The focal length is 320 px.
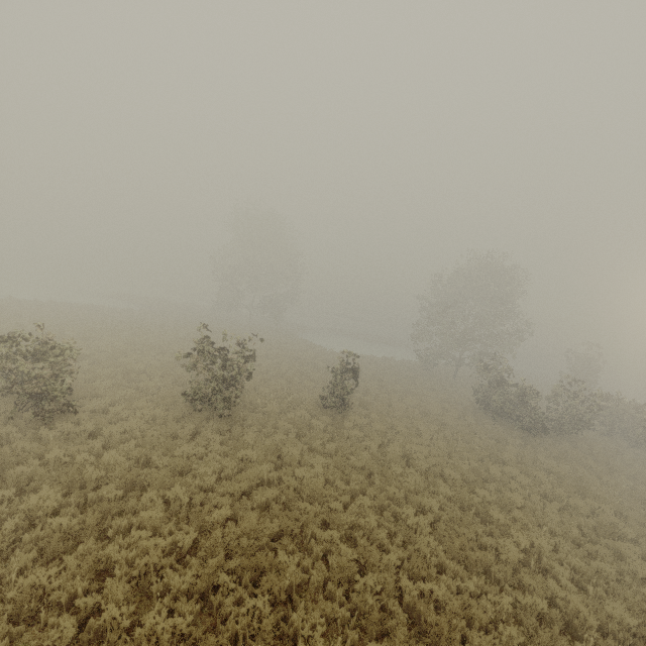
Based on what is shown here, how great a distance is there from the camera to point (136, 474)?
918 centimetres

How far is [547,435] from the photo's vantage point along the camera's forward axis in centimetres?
2217

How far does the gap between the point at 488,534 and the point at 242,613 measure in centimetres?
783

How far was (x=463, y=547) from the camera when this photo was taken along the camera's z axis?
854 centimetres

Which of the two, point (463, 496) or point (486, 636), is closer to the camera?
point (486, 636)

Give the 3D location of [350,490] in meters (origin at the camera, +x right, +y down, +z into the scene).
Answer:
(0.92, 5.53, 10.70)

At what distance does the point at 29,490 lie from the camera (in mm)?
7863

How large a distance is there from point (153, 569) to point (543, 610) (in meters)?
8.41

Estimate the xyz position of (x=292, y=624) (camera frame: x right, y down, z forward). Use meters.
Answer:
(-0.57, 5.53, 5.93)

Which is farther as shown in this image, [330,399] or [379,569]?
[330,399]

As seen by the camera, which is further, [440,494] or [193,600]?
[440,494]

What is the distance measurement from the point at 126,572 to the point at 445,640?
620cm

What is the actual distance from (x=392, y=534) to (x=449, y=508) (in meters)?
2.87

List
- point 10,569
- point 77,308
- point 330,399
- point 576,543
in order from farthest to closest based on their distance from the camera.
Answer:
point 77,308
point 330,399
point 576,543
point 10,569

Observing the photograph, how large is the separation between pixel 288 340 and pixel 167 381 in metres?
24.1

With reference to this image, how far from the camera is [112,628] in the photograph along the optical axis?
17.8 feet

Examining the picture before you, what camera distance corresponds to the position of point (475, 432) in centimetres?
1984

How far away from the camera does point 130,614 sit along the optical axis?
5.70 metres

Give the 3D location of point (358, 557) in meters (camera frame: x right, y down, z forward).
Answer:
(0.85, 5.57, 7.66)

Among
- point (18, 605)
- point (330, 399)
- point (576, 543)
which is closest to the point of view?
point (18, 605)

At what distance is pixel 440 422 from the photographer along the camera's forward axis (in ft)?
62.7

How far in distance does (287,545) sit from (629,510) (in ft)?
47.4
